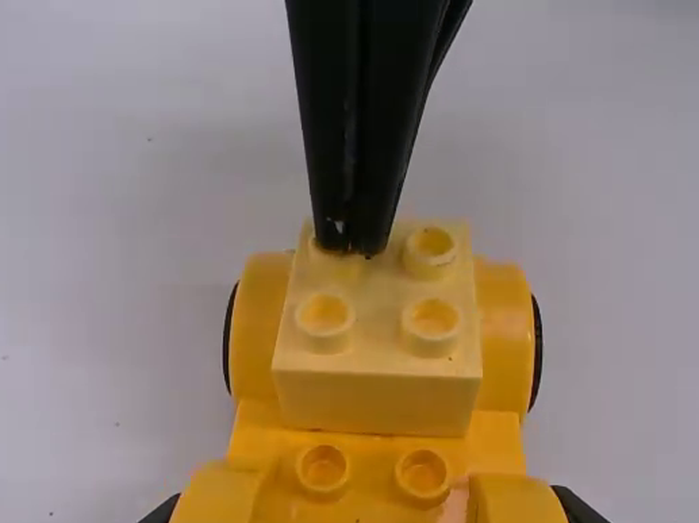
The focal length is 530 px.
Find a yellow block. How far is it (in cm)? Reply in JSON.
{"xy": [377, 345], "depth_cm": 8.4}
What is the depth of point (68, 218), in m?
0.156
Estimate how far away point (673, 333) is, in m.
0.132
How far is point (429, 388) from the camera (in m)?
0.084
